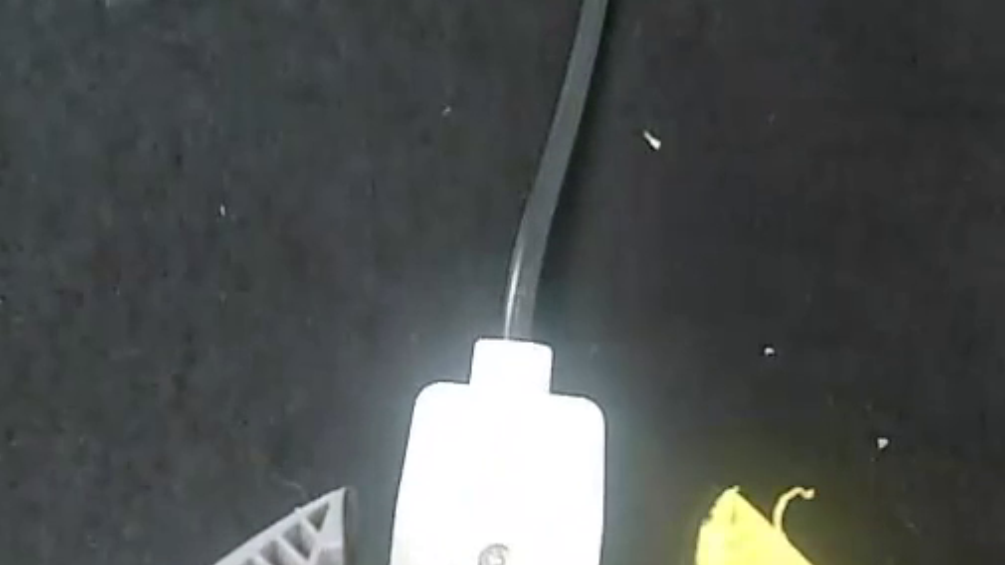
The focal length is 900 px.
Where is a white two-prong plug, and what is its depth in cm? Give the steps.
Location: (498, 514)
Edge pixels: (394, 528), (600, 549)
Apparent size = sqrt((600 - 394)**2 + (549 - 528)**2) = 207 px
Physical size ~ 2.8 cm
Depth = focal length * physical size / apparent size = 900 * 2.8 / 207 = 12.2 cm
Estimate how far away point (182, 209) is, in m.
0.15
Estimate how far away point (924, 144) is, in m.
0.15
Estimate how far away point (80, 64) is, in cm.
14.8
